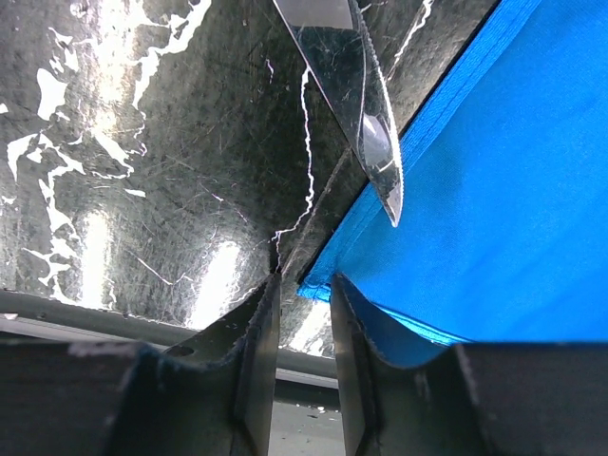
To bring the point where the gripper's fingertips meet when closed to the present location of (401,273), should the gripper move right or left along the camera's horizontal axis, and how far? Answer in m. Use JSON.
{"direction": "right", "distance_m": 0.039}

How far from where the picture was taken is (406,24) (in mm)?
97

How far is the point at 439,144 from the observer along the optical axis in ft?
0.387

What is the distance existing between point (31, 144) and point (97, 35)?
1.63 inches

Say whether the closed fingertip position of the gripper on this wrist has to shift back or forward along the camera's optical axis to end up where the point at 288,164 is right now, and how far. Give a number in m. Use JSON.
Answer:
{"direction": "back", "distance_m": 0.029}

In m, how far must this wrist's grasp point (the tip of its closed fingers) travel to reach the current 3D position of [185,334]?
0.063

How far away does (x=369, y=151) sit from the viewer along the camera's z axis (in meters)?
0.114

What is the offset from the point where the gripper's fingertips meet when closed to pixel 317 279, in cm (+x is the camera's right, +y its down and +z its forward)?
(0.6, 0.0, 0.0)

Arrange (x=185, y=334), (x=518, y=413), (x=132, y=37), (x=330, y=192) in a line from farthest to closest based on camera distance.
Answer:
1. (x=185, y=334)
2. (x=330, y=192)
3. (x=132, y=37)
4. (x=518, y=413)

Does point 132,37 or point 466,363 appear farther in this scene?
point 132,37

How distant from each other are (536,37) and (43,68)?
0.440 feet

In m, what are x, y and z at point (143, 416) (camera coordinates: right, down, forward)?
(-0.016, 0.018, 0.036)

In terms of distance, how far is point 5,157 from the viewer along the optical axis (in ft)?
0.373

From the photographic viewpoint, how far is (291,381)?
20.0 cm

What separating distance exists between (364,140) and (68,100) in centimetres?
8.6

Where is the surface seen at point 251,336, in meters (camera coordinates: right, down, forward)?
(-0.013, 0.023, 0.083)

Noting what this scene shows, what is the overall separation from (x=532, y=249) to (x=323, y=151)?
3.71 inches

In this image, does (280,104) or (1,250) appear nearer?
(280,104)

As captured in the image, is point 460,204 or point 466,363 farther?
point 460,204

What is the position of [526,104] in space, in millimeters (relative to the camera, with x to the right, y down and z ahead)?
(66, -38, 111)

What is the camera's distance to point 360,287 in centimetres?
15.4

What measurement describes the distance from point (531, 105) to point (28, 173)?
0.158 m

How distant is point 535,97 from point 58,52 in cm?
13.5

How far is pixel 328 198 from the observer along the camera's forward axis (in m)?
0.128

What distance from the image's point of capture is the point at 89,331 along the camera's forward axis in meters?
0.169

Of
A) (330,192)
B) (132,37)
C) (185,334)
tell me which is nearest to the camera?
(132,37)

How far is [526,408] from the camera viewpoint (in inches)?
1.20
